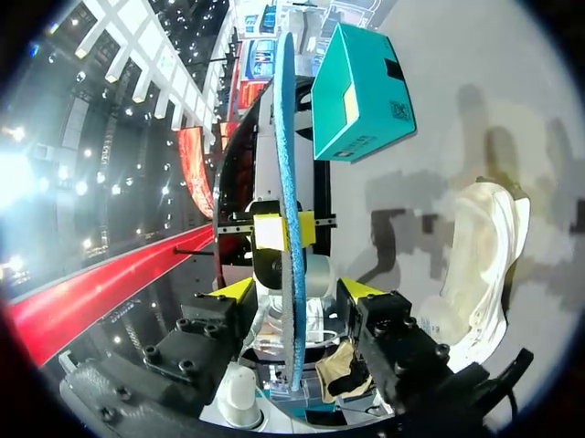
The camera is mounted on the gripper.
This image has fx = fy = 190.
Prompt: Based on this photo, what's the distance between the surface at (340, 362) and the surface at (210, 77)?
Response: About 859.9 cm apart.

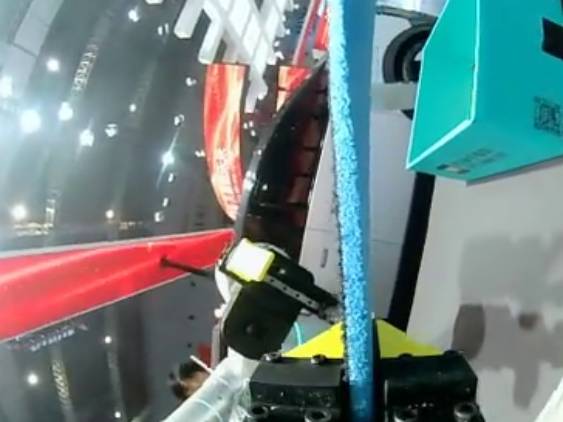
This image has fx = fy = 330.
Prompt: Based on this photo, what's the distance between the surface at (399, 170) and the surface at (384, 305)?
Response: About 112.6 cm apart.

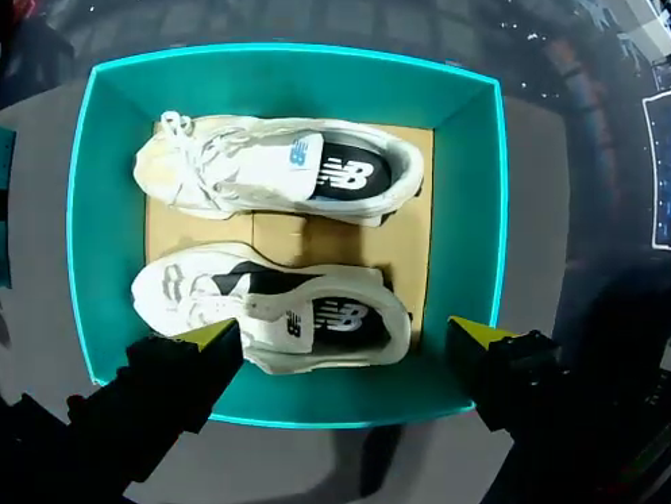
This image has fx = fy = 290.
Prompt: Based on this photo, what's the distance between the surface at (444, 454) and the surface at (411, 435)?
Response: About 10.7 cm apart.

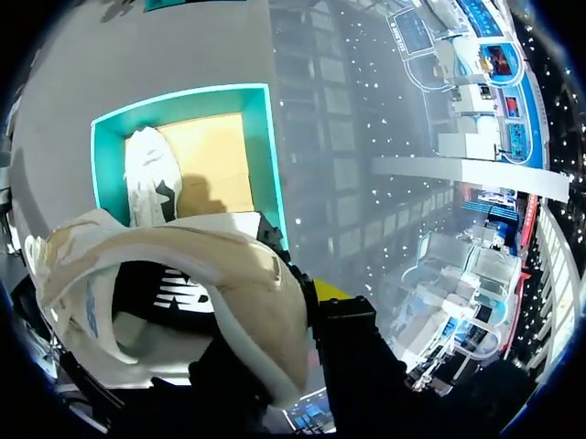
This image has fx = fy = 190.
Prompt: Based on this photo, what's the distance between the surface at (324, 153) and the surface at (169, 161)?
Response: About 36.8 cm apart.

